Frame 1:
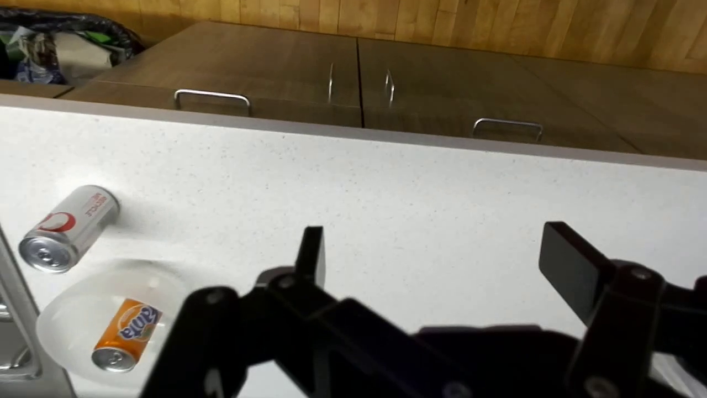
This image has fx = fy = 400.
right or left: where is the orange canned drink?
Left.
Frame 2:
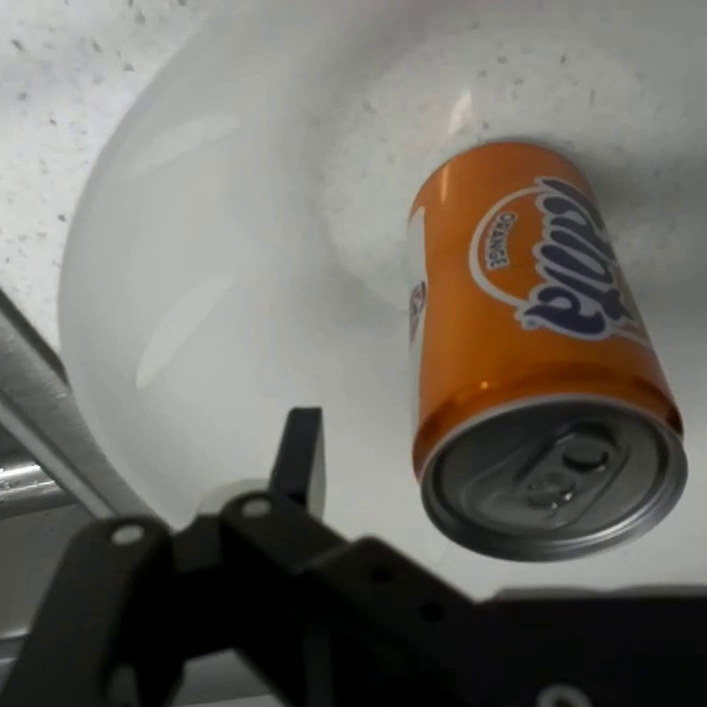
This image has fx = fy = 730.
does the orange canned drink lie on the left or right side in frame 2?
Right.
